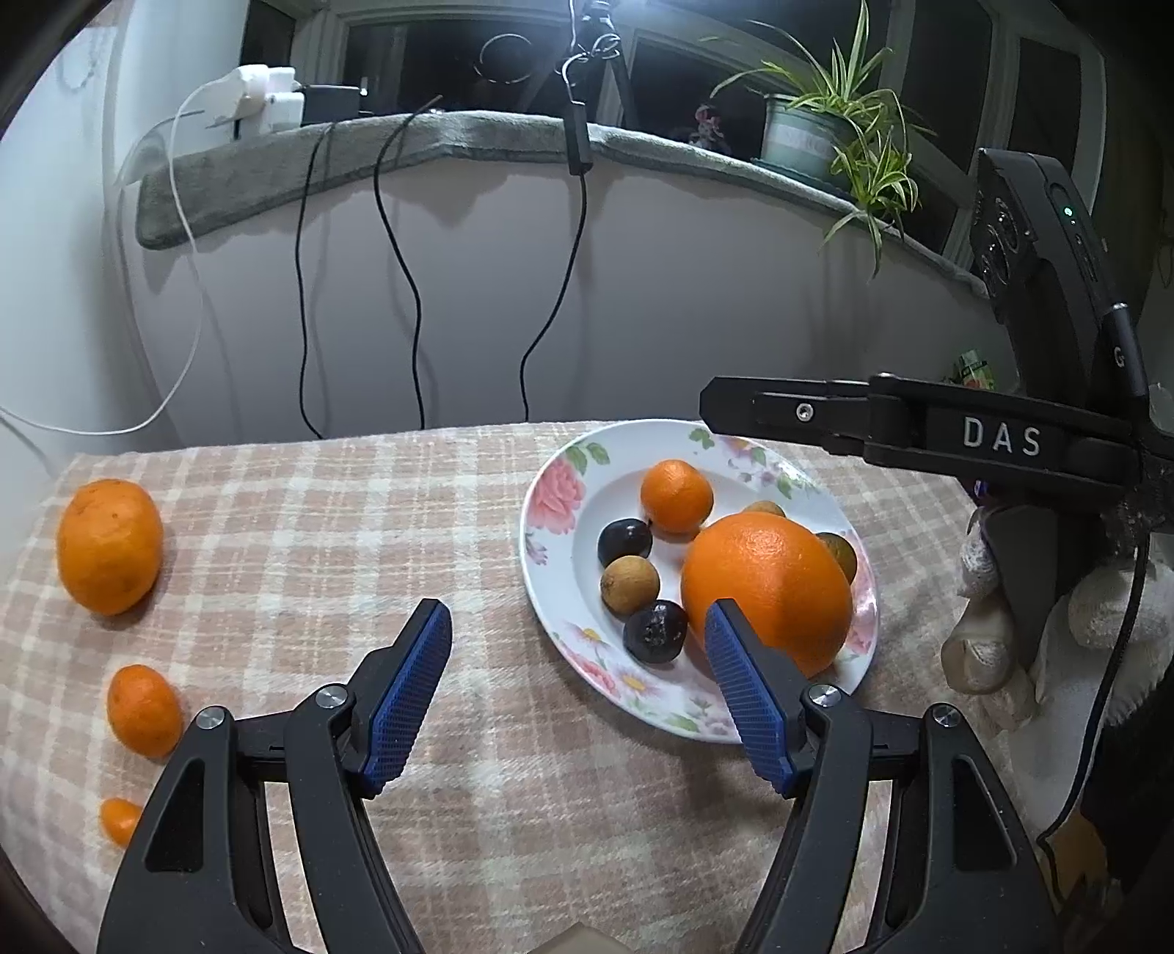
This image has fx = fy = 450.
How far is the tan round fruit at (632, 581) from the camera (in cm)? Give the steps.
Physical size ≈ 2.5 cm
Endpoints: (602, 597), (656, 570)
Size in pixels = sqrt((656 - 602)^2 + (597 - 570)^2) = 60 px
Depth = focal length * physical size / size in pixels = 450 * 2.5 / 60 = 18.8 cm
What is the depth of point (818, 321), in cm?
49.2
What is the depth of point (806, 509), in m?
0.23
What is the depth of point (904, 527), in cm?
27.8
